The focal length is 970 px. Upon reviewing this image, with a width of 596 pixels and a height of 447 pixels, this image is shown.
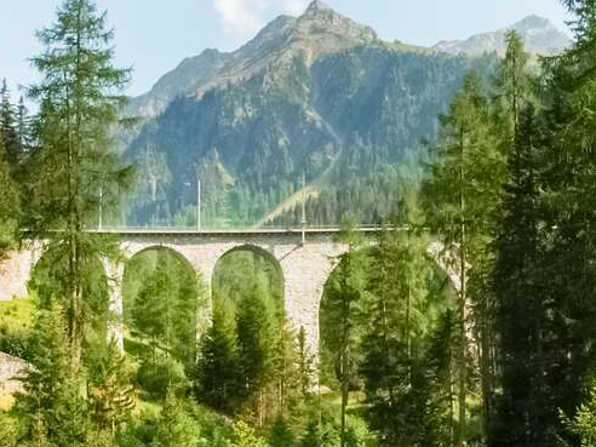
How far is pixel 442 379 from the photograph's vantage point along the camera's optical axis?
40280 mm

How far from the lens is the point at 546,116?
31518 millimetres

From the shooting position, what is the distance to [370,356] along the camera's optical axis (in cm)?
4230

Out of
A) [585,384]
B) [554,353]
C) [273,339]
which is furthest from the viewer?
[273,339]

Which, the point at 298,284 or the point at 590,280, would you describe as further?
the point at 298,284

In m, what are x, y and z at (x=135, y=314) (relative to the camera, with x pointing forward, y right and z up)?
(64.48, -10.73, -6.09)

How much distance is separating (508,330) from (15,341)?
2886cm

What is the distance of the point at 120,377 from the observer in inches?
1232

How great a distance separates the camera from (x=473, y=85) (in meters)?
37.9

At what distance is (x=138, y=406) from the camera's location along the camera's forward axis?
4671cm

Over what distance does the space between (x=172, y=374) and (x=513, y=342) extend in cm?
2090

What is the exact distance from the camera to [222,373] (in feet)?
181

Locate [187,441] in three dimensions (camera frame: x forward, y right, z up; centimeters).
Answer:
(2990, -342, -679)

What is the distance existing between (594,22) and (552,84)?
13.4ft

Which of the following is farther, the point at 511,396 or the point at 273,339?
the point at 273,339

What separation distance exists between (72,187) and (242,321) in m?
26.6

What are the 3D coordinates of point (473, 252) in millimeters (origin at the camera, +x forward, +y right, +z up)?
(37792, 6904, -1171)

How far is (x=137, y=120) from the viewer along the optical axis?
31343mm

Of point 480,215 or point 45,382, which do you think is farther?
point 480,215

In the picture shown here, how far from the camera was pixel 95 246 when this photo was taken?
3005 cm

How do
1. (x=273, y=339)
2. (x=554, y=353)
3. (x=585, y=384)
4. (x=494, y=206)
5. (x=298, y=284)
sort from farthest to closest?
(x=298, y=284) → (x=273, y=339) → (x=494, y=206) → (x=554, y=353) → (x=585, y=384)

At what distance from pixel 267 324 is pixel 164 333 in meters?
15.8

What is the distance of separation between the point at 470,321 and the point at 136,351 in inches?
915
